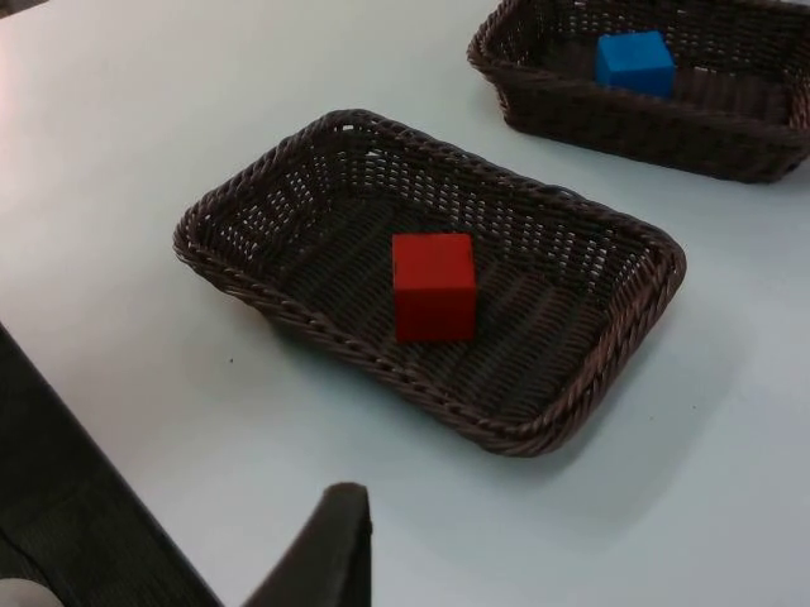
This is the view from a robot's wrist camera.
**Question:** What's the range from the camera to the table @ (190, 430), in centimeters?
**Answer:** 47.2 cm

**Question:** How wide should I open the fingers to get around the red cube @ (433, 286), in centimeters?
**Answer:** 4.9 cm

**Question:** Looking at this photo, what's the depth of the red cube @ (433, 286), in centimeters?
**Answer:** 46.1 cm

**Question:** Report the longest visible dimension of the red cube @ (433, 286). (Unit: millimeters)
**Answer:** 69 mm

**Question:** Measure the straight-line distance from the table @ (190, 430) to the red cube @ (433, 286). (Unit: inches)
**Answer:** 6.8 in

